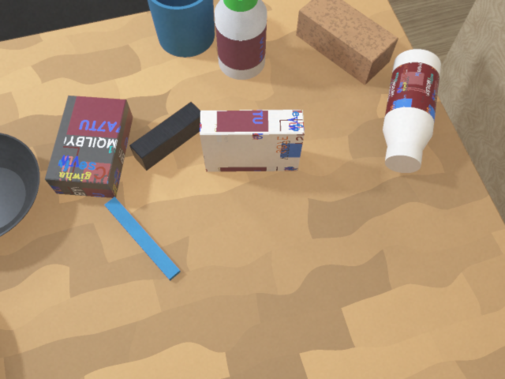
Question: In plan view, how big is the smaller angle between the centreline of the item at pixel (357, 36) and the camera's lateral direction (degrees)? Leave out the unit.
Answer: 44

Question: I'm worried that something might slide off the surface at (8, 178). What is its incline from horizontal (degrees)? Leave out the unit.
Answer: 0

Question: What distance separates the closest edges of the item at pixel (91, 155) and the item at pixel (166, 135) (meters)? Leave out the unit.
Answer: 0.009

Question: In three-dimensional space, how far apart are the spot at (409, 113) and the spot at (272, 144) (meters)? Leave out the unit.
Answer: 0.123

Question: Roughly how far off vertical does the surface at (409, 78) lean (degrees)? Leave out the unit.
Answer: 65

